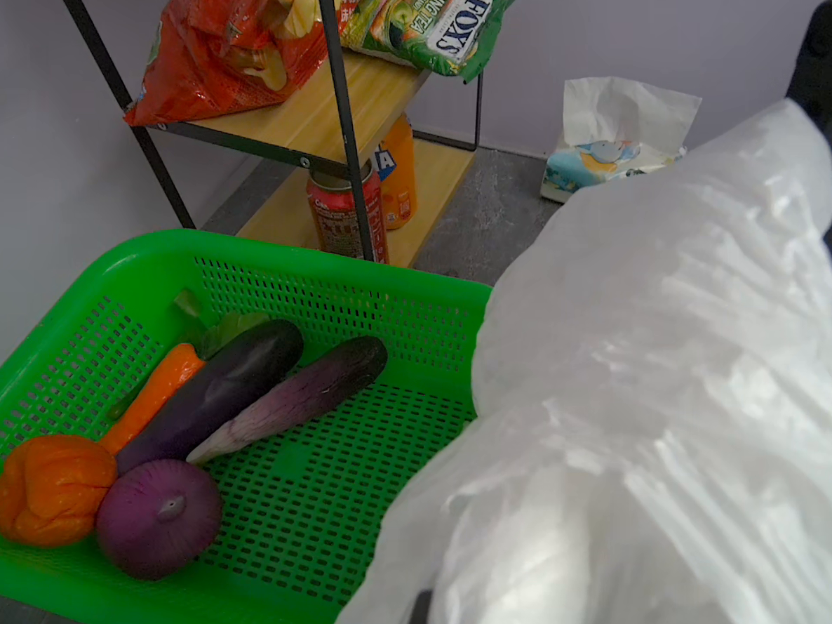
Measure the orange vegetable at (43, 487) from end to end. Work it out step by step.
Physical size ≈ 6.2 cm
Edge pixels: (2, 473), (98, 506)
Size in the image = √((98 - 2)² + (506 - 473)²) = 102 px
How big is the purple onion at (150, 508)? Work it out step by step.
Physical size ≈ 7.1 cm
Edge pixels: (120, 477), (197, 555)
Size in the image = √((197 - 120)² + (555 - 477)²) = 110 px
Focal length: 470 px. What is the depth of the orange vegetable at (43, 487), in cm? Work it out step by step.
Depth = focal length × physical size / size in the image = 470 × 6.2 / 102 = 28.6 cm
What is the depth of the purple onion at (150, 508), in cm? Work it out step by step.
Depth = focal length × physical size / size in the image = 470 × 7.1 / 110 = 30.3 cm
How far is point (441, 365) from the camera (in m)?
0.414
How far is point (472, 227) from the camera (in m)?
0.545
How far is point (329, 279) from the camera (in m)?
0.384
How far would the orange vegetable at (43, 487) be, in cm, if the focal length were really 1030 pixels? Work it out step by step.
Depth = focal length × physical size / size in the image = 1030 × 6.2 / 102 = 62.6 cm
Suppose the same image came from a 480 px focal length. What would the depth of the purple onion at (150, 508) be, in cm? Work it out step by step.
Depth = focal length × physical size / size in the image = 480 × 7.1 / 110 = 31.0 cm
